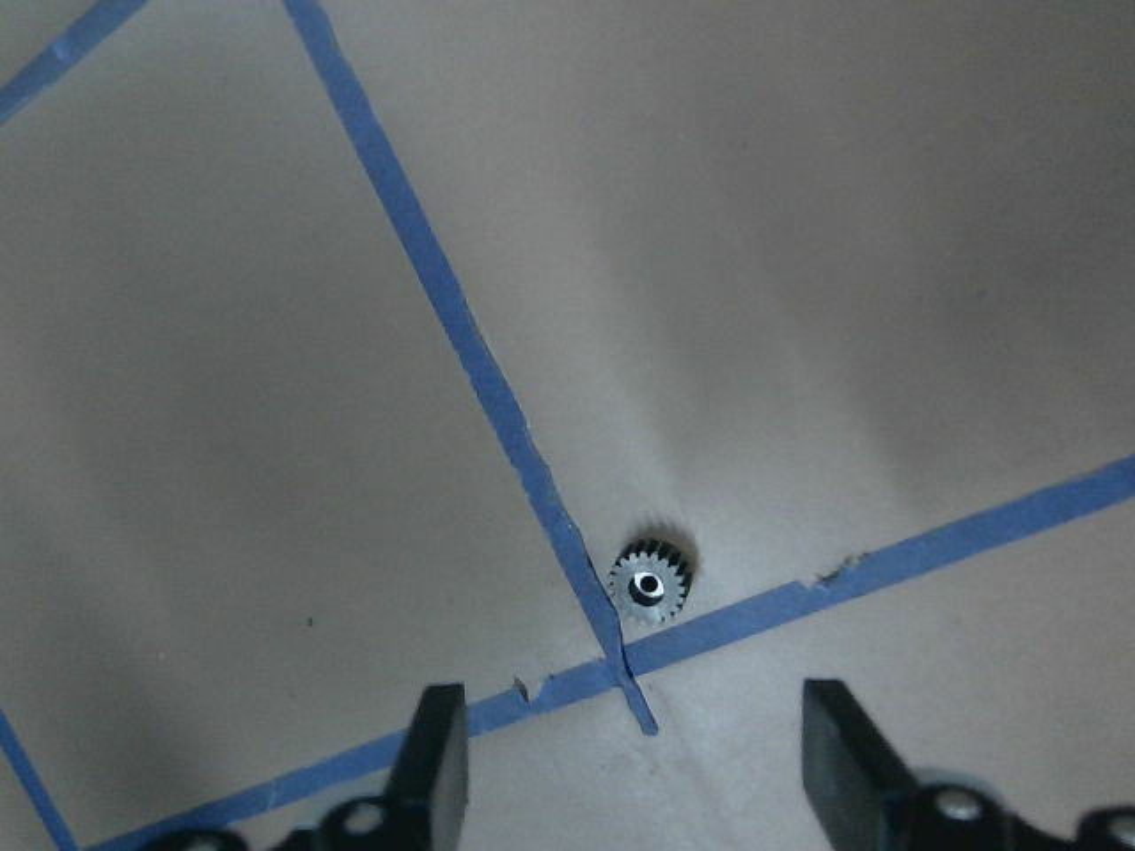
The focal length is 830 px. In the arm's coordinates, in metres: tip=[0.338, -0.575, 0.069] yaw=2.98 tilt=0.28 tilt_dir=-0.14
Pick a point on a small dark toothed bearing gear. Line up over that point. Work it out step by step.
Small dark toothed bearing gear: at (648, 584)
Going straight down, the gripper lands at: (687, 599)
Error right in the picture ≈ -0.011 m
Error up in the picture ≈ 0.004 m
Picture right, in the arm's axes = (cos(yaw), sin(yaw)) = (cos(2.98), sin(2.98)) = (-0.987, 0.161)
Picture up, in the arm's axes = (-sin(yaw), cos(yaw)) = (-0.161, -0.987)
Move = error right × picture right + error up × picture up = -0.011 × (-0.987, 0.161) + 0.004 × (-0.161, -0.987) = (0.010, -0.006) m
Target = tip + move = (0.338, -0.575) + (0.010, -0.006) = (0.348, -0.581) m
Distance to move = √(0.010² + (-0.006)²) = 0.012 m
Already lined up (within 0.02 m)? 0.012 < 0.02, so yes
